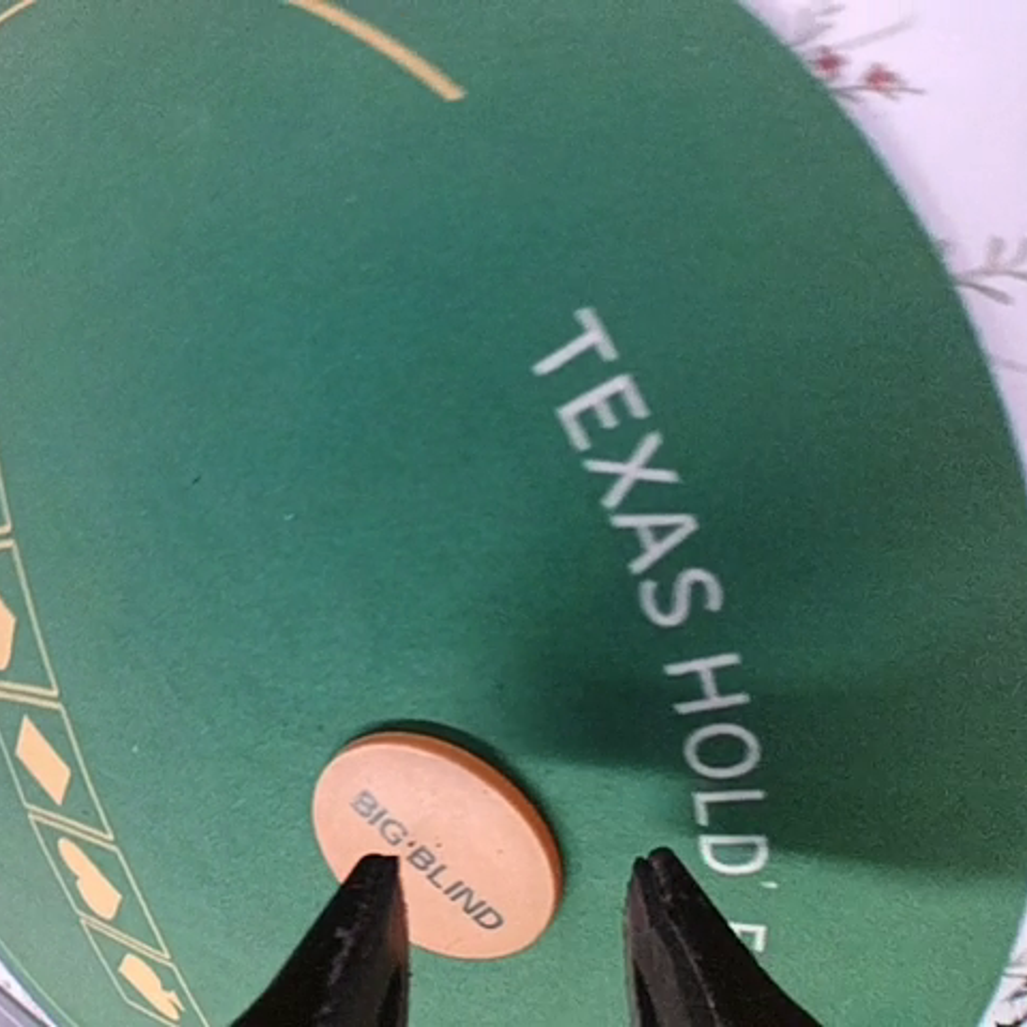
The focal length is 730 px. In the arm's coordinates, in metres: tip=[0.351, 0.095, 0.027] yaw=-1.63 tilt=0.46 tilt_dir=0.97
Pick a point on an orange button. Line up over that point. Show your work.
Orange button: at (420, 801)
Spot straight below the gripper: (554, 819)
Gap right in the image ≈ -0.023 m
Gap up in the image ≈ -0.001 m
Image right, in the arm's axes = (cos(yaw), sin(yaw)) = (cos(-1.63), sin(-1.63)) = (-0.059, -0.998)
Image up, in the arm's axes = (-sin(yaw), cos(yaw)) = (0.998, -0.059)
Move = gap right · image right + gap up · image up = -0.023 · (-0.059, -0.998) + (-0.001) · (0.998, -0.059) = (0.000, 0.023) m
New position = tip + move = (0.351, 0.095) + (0.000, 0.023) = (0.351, 0.118) m
Length of the move = √(0.000² + 0.023²) = 0.023 m
Lined up to begin with (within 0.02 m)? 0.023 ≥ 0.02, so no
